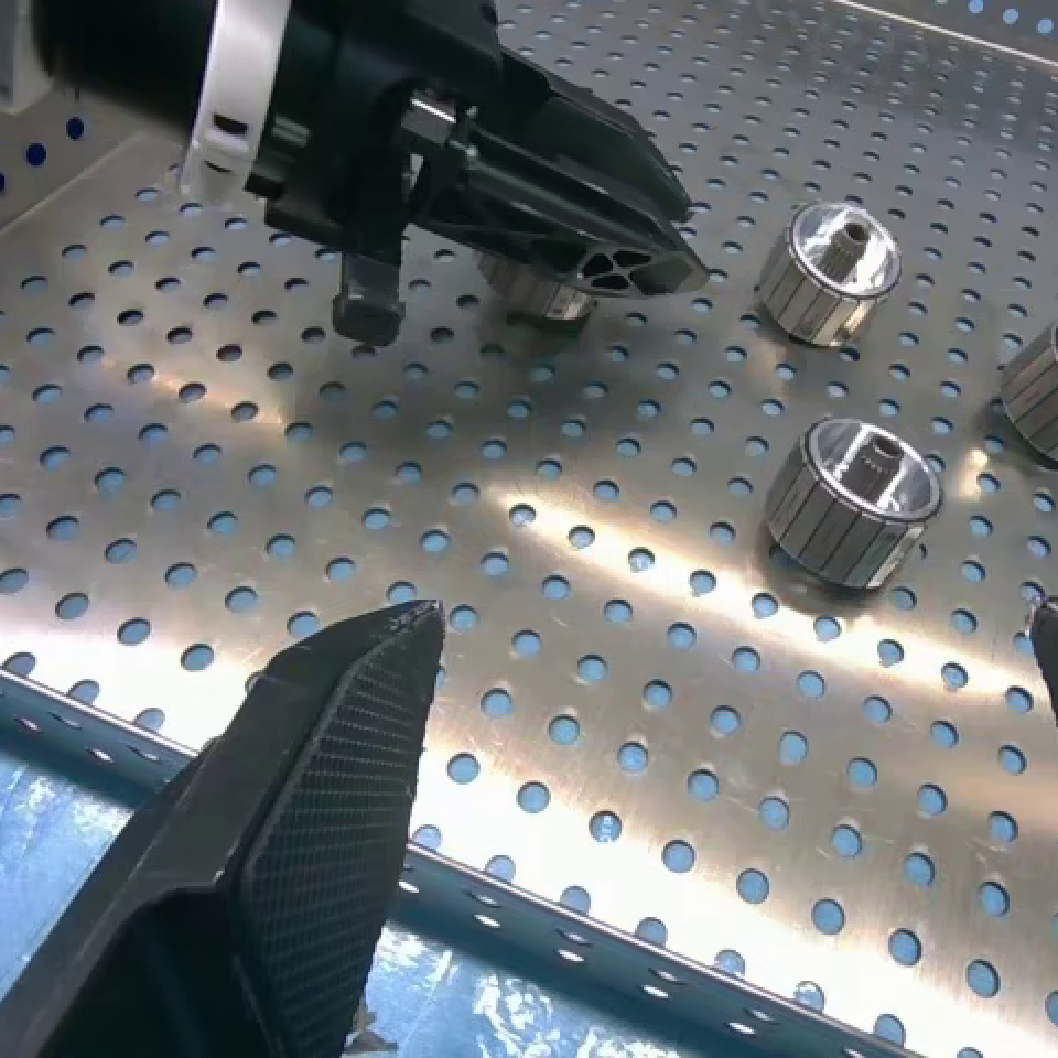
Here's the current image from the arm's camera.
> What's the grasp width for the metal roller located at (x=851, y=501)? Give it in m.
roughly 0.038 m
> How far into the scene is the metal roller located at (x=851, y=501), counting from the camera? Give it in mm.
Maybe 211 mm.
